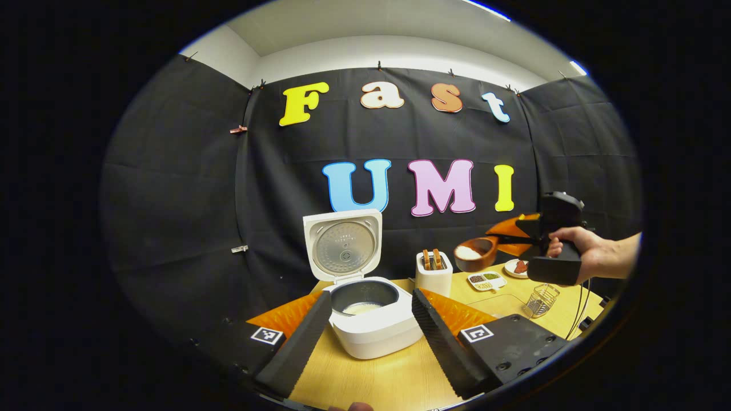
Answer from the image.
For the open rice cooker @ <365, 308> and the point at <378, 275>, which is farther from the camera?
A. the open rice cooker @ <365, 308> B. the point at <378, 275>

B.

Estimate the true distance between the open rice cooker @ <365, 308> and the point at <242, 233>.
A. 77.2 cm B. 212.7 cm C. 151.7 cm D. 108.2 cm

A.

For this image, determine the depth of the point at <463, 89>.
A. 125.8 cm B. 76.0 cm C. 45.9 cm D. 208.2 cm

B.

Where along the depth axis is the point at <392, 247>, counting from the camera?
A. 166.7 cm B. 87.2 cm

B.

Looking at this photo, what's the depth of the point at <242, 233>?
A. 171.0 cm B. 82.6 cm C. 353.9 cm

B.

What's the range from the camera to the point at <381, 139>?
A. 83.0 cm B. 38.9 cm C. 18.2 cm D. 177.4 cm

A.

